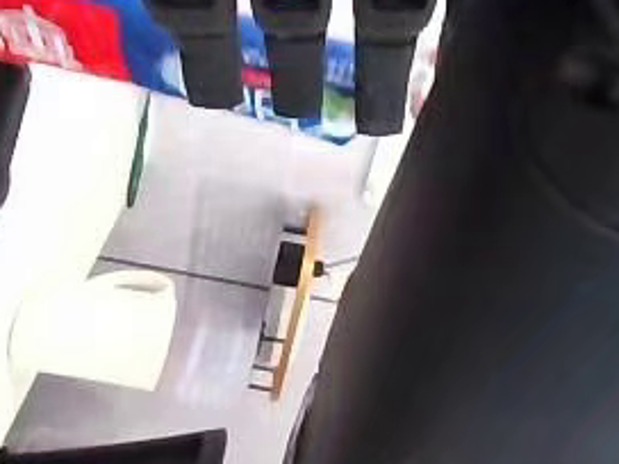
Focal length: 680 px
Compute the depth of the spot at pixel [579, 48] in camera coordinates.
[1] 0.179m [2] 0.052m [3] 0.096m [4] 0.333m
2
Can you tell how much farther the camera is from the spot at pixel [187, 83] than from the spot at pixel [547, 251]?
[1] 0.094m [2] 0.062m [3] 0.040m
1
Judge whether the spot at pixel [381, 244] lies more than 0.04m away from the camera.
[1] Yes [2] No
1
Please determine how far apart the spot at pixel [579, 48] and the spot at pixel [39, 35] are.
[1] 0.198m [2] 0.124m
1
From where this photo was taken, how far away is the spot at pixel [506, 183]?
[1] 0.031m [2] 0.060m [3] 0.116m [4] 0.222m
2
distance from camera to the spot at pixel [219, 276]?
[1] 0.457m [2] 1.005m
2
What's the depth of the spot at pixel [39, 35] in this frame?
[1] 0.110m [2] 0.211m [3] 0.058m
2
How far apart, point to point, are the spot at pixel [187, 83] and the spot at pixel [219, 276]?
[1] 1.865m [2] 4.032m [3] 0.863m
3
